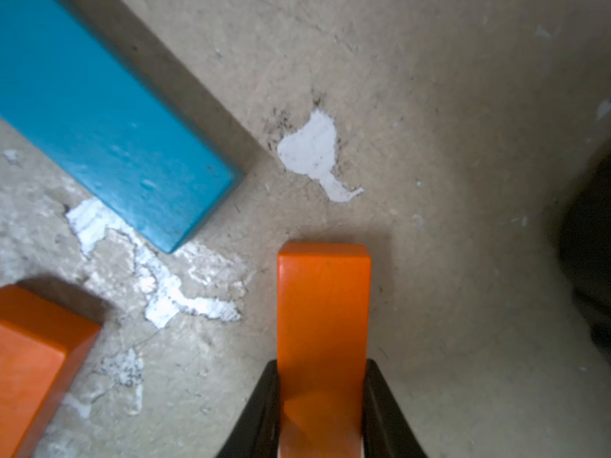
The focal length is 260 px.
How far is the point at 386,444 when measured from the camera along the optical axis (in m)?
0.061

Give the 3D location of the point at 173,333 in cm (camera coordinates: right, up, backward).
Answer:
(-4.7, -3.5, -9.4)

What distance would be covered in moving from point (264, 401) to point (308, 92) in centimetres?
8.8

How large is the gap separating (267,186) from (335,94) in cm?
3.6

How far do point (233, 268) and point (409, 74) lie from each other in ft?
0.280

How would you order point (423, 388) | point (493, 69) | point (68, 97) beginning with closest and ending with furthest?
point (68, 97) → point (493, 69) → point (423, 388)

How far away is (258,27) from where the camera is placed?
0.257ft

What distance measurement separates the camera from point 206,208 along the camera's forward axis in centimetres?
7.2

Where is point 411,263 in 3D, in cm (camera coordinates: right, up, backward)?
(4.1, -1.2, -9.7)

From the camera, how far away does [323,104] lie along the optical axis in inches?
3.29

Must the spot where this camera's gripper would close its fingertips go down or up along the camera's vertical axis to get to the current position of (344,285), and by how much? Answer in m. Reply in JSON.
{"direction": "up", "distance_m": 0.035}

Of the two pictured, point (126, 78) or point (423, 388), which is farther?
point (423, 388)

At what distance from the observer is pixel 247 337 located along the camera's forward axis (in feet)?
0.317

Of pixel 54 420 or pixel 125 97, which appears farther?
pixel 54 420

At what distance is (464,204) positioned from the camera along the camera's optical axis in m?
0.094

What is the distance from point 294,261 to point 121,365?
0.075 metres

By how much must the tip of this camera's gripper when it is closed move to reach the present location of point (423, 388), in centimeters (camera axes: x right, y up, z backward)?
(4.5, -1.3, -1.3)

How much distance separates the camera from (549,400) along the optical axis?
0.378ft

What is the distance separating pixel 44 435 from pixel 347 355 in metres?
0.114

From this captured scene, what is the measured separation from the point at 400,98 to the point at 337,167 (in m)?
0.030

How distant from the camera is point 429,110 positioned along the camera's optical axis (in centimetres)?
8.6

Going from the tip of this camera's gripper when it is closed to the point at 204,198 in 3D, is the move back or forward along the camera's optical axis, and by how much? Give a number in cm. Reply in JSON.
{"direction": "back", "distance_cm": 2.4}

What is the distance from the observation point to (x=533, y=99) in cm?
8.8

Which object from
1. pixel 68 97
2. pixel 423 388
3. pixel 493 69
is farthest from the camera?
pixel 423 388

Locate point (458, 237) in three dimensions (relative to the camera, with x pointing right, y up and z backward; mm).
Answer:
(59, -3, -96)

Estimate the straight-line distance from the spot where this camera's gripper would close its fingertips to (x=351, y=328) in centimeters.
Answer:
2.9

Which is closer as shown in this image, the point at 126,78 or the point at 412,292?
the point at 126,78
